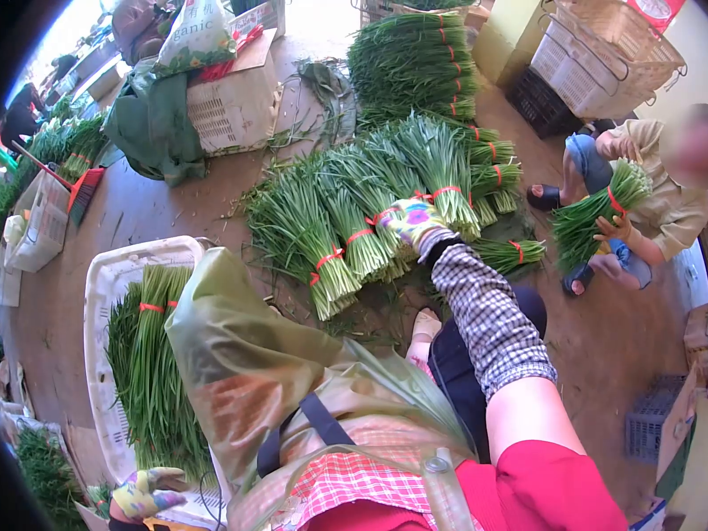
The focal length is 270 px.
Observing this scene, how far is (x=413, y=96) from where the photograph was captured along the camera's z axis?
0.95 m

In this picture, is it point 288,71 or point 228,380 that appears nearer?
point 228,380

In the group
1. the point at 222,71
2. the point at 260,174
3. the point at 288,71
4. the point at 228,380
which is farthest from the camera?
the point at 288,71

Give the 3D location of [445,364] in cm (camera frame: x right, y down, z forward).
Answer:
(15.8, 17.3, 43.2)

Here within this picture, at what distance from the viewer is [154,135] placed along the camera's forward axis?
76.6 centimetres

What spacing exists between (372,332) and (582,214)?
0.73 metres

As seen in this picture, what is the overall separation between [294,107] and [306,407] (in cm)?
125.1

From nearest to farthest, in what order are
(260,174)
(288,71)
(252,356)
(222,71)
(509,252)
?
1. (252,356)
2. (222,71)
3. (509,252)
4. (260,174)
5. (288,71)

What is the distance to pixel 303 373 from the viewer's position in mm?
453

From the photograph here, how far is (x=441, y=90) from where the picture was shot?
0.99 meters

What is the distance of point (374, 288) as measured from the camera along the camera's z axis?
3.201 ft

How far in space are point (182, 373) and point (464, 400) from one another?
1.515ft

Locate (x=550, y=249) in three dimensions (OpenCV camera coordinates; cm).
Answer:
(83.7, -8.0, 93.9)

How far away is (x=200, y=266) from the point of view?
0.44 m

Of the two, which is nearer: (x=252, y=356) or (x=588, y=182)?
(x=252, y=356)

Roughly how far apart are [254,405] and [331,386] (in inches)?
4.90

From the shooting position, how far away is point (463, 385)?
40.4 centimetres

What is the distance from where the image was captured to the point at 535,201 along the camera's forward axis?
1.02 metres

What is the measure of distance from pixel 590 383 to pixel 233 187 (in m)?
1.78

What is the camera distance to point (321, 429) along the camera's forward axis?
298mm

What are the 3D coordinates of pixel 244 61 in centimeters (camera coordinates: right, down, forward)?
(-40.0, -70.1, 68.3)

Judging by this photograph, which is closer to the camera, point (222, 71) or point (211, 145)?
point (222, 71)

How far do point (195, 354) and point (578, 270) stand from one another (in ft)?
4.27
